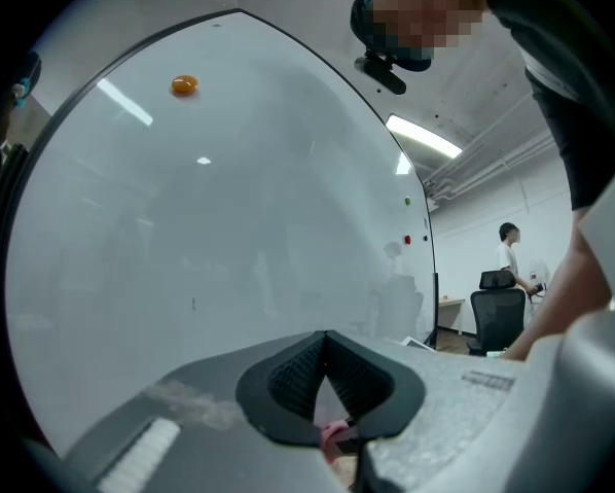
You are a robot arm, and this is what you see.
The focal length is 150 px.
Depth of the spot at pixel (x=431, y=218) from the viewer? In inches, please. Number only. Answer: 120.6
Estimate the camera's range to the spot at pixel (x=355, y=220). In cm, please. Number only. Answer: 24.8
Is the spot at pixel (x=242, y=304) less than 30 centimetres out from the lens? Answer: Yes
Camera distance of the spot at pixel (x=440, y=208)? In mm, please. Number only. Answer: 2800
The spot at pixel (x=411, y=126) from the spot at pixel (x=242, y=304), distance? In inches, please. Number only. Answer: 86.9
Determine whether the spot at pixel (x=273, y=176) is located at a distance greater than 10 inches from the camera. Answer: No
